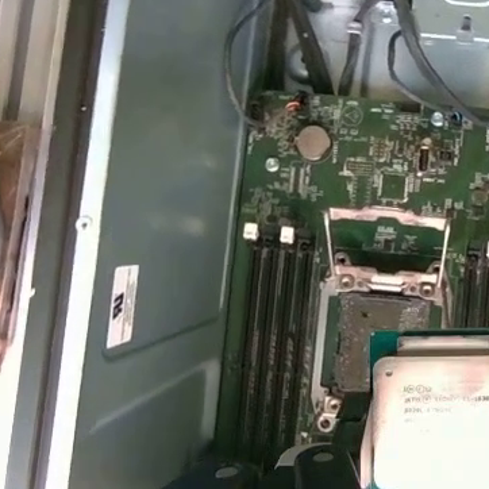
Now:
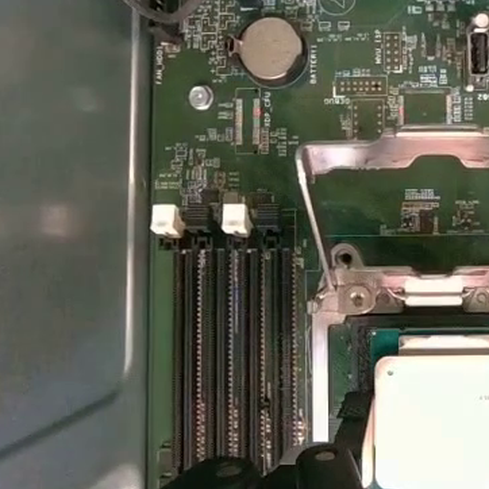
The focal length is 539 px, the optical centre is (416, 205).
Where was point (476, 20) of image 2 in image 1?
[424, 141]
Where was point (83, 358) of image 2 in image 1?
[206, 297]
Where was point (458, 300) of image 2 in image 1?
[399, 289]
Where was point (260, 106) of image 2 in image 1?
[304, 172]
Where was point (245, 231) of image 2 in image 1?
[291, 242]
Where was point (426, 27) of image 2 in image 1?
[399, 137]
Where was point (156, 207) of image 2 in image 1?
[246, 224]
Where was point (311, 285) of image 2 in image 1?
[322, 273]
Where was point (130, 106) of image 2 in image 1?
[234, 166]
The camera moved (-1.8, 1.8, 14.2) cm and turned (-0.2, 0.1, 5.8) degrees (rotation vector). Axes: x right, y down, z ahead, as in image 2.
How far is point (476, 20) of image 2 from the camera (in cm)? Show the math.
In image 1: (424, 141)
Lens distortion: small
Corrected for the turn = (424, 141) rotated by (0.2, -0.1, -5.8) degrees = (416, 139)
Shift in y = 139 − 20 = 119 px
Pixels from centre = 139 − 205 = -66 px
Depth = (focal length × move down − pixels from centre × move ahead) ÷ shift = (539 × 1.8 − (-66) × 14.2) ÷ 119 = (970.2 − (-937.2)) ÷ 119 = 1907.4 ÷ 119 = 16.0 cm
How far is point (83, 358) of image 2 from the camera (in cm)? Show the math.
In image 1: (206, 297)
Lens distortion: too large to triangulate
Depth by eye ≈ 14.1 cm
